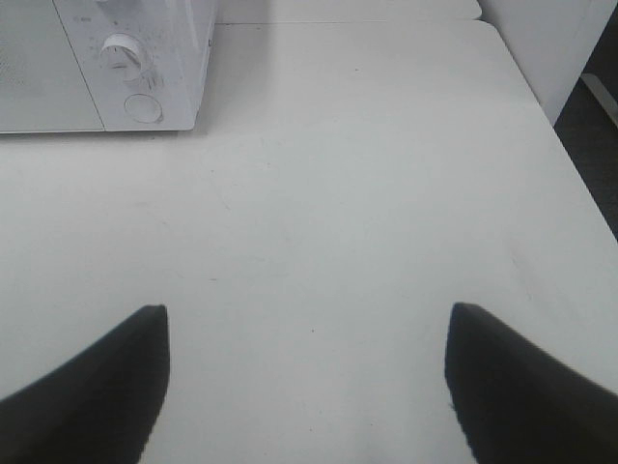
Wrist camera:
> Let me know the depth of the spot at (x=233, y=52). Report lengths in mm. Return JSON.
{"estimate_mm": 639}
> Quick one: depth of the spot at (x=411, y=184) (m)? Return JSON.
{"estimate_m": 0.491}
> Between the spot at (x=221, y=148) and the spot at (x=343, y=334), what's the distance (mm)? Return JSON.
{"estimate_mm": 248}
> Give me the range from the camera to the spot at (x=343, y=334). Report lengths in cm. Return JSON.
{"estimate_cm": 38.4}
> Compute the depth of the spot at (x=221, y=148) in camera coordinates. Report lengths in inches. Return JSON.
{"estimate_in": 20.5}
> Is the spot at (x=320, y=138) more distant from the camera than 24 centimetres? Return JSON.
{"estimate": true}
